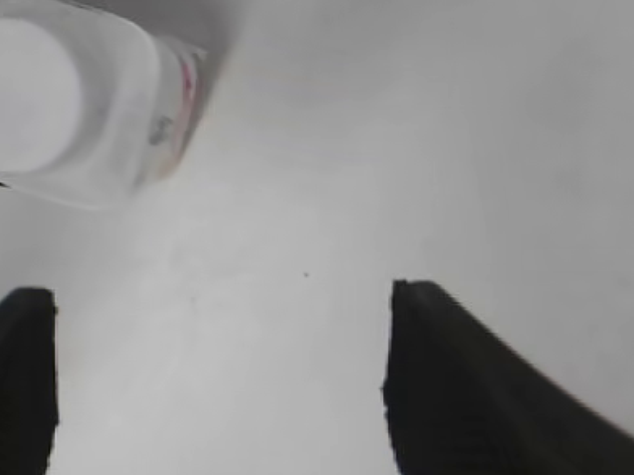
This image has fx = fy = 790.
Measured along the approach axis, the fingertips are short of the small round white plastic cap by 8.4cm.
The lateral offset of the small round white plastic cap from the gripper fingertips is 5.0cm left.
